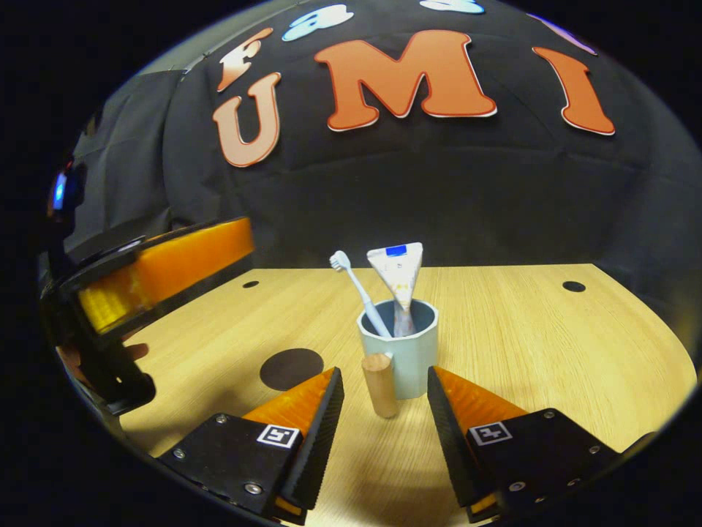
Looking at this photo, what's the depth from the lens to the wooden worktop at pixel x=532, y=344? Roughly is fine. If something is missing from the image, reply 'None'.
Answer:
approximately 221 millimeters
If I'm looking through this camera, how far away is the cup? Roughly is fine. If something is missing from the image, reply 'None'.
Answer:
approximately 171 millimeters
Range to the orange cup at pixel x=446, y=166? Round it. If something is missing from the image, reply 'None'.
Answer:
None
